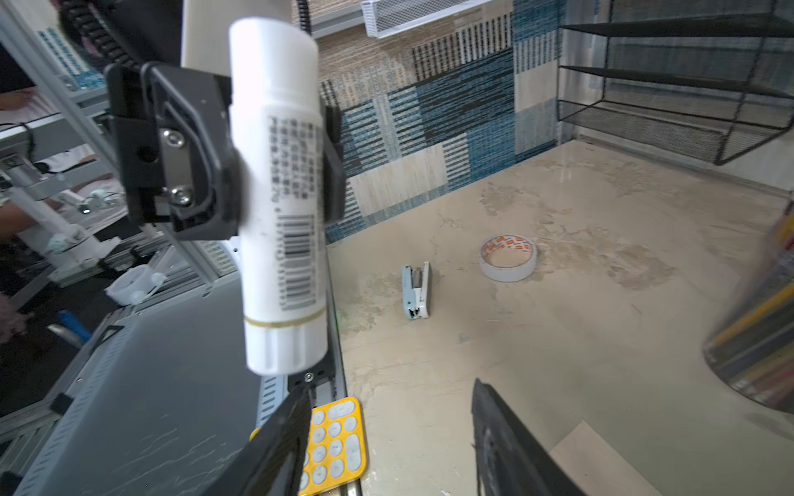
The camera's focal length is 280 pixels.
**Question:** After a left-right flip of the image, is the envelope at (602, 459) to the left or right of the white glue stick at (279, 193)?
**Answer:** Left.

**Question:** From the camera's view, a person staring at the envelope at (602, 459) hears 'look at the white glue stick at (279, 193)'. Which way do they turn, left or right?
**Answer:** Left.

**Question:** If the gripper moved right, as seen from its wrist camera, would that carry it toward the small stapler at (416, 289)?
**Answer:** Yes.

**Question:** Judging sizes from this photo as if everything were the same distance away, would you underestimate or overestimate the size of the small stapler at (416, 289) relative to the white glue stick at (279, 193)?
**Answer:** Underestimate.

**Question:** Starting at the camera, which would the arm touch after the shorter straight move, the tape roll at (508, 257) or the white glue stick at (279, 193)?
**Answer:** The white glue stick.

